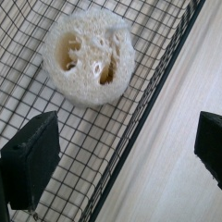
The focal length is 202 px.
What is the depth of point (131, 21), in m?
0.218
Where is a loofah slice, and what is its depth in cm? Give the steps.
Position in the image: (88, 56)
Opposite edges: (76, 13), (102, 103)
Size in the image = √((102 − 76)² + (103 − 13)²) = 94 px
Actual size ≈ 6.0 cm
Distance from the camera = focal length × actual size / size in the image = 202 × 6.0 / 94 = 12.9 cm
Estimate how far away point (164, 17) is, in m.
0.220
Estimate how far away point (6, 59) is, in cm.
20.8
